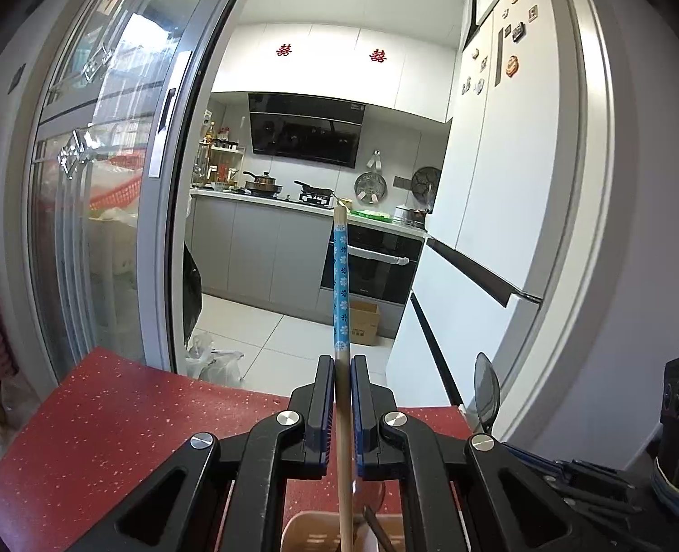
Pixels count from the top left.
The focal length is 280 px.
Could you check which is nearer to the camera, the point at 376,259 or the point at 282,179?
Comparing how far the point at 376,259 and the point at 282,179 are from the camera, the nearer is the point at 376,259.

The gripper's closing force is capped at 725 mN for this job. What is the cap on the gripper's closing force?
The closing force is capped at 725 mN.

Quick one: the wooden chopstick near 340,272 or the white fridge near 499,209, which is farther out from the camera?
Between the white fridge near 499,209 and the wooden chopstick near 340,272, the more distant from the lens is the white fridge.

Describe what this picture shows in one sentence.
A black gripper holds an upright stick with a blue patterned band above a red speckled surface, with a kitchen seen through an open doorway behind it.

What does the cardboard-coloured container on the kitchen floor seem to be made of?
It seems to be made of cardboard.

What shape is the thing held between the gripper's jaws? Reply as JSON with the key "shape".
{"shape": "long thin rod"}

